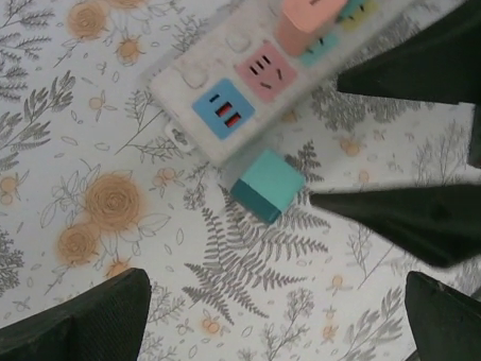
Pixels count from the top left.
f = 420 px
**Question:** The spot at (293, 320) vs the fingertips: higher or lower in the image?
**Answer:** lower

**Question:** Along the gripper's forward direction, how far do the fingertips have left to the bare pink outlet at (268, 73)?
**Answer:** 20.1 centimeters

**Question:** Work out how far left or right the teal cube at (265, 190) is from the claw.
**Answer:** left 0.8 centimeters

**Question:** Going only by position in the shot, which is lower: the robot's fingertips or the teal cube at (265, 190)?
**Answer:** the robot's fingertips

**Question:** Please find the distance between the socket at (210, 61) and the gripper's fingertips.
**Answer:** 21.0 centimeters

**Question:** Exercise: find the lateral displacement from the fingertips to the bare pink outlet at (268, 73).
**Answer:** left 0.7 centimeters

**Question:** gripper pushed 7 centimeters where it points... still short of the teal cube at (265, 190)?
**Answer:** yep

